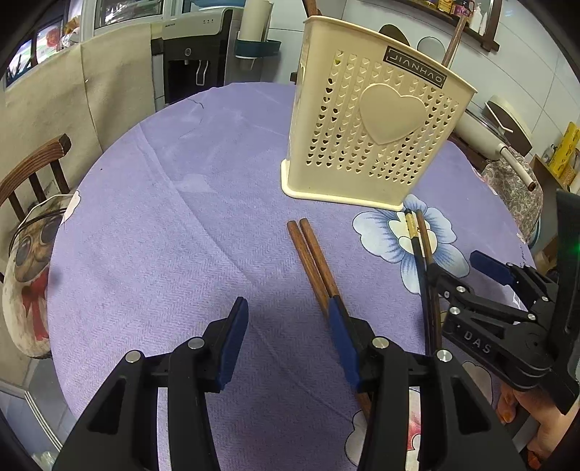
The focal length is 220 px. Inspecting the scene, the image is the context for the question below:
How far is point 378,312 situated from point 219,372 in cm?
12.0

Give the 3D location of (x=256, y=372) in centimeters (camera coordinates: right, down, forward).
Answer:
(-1.9, 7.3, 11.0)

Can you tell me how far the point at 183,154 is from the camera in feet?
0.710

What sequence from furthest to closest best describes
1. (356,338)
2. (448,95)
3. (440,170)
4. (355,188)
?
1. (440,170)
2. (355,188)
3. (448,95)
4. (356,338)

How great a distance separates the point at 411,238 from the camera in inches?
7.69

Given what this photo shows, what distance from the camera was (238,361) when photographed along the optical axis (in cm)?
11.2

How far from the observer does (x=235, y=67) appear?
580mm

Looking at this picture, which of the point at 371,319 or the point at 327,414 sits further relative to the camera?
the point at 371,319

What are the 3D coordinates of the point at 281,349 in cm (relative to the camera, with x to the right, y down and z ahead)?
(-0.5, 6.2, 12.1)

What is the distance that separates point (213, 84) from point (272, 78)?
283mm

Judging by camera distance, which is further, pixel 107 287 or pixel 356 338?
pixel 107 287

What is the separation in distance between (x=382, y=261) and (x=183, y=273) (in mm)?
154

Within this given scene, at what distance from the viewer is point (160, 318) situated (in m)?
0.117

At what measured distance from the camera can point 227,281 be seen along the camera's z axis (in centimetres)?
14.1

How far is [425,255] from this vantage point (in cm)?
18.5

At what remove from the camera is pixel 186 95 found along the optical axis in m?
0.682

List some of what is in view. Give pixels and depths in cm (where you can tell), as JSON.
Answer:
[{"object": "cream perforated utensil holder", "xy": [369, 137], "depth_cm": 15.0}, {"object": "water dispenser", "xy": [193, 54]}, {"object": "wooden chair", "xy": [32, 174]}]

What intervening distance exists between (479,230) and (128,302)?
0.397m
